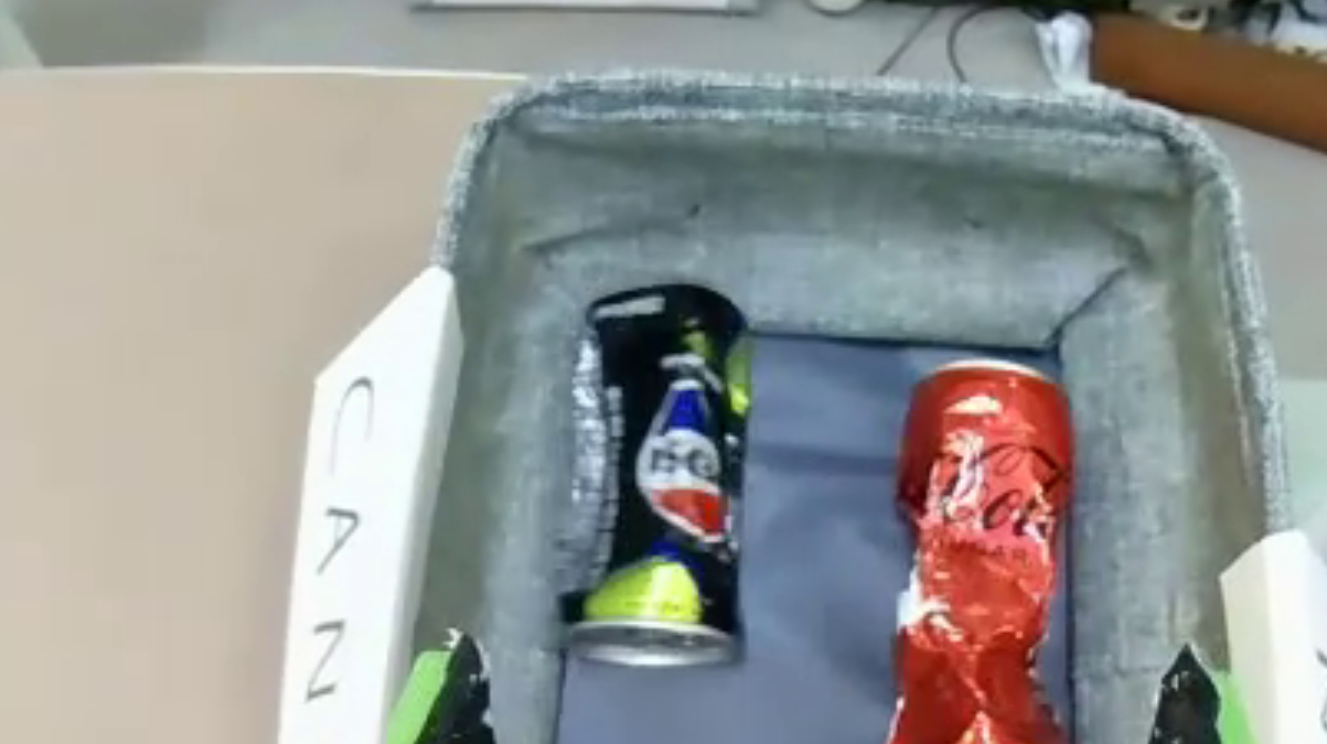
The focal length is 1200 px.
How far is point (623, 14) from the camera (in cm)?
151.2
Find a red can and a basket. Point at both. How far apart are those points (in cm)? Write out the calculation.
Red can: pixel (971, 593), depth ≈ 33.1 cm
Basket: pixel (832, 137), depth ≈ 35.6 cm
Gap across the image ≈ 13.9 cm
Depth gap = 35.6 - 33.1 = 2.5 cm
Distance = sqrt(gap across the image^2 + depth gap^2) = sqrt(13.9^2 + 2.5^2) = 14.1 cm
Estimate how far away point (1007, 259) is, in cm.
39.9
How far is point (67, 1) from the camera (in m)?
1.548
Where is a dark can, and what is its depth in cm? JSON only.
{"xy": [670, 477], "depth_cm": 34.9}
